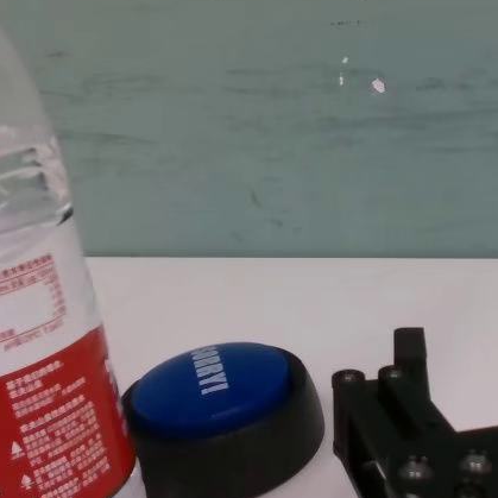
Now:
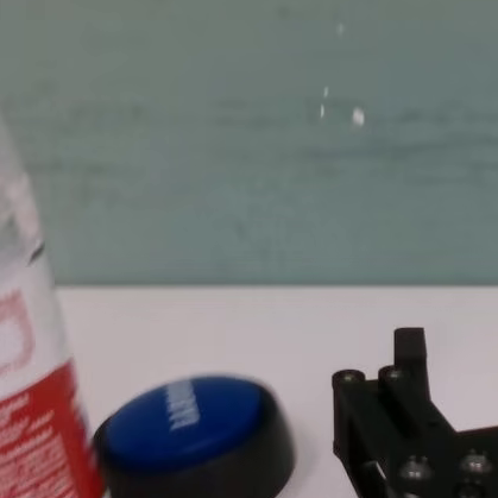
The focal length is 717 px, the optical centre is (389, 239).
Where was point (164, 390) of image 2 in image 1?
[191, 355]
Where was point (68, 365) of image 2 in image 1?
[98, 331]
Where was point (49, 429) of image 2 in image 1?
[79, 396]
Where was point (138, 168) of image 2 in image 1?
[154, 138]
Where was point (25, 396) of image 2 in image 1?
[55, 361]
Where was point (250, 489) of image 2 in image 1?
[279, 457]
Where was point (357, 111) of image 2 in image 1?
[376, 80]
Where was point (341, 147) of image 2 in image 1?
[361, 117]
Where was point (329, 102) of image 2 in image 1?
[348, 72]
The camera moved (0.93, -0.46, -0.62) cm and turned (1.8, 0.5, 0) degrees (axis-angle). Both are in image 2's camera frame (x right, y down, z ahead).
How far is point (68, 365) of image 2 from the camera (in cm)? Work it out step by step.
In image 1: (98, 331)
Lens distortion: small
Without the rotation = (98, 331) rotated by (-1.8, -0.5, 0) degrees = (89, 354)
Parallax in x = 89 − 68 = 21 px
Pixels from centre = 89 − 389 = -300 px
Depth = (focal length × move right − pixels from centre × move ahead) / parallax = (717 × 0.93 − (-300) × (-0.62)) / 21 = (666.81 − 186) / 21 = 480.81 / 21 = 22.9 cm
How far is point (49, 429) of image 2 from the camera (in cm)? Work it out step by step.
In image 1: (79, 396)
Lens distortion: small
Without the rotation = (79, 396) rotated by (-1.8, -0.5, 0) degrees = (69, 420)
Parallax in x = 69 − 49 = 20 px
Pixels from centre = 69 − 389 = -320 px
Depth = (focal length × move right − pixels from centre × move ahead) / parallax = (717 × 0.93 − (-320) × (-0.62)) / 20 = (666.81 − 198.4) / 20 = 468.41 / 20 = 23.4 cm
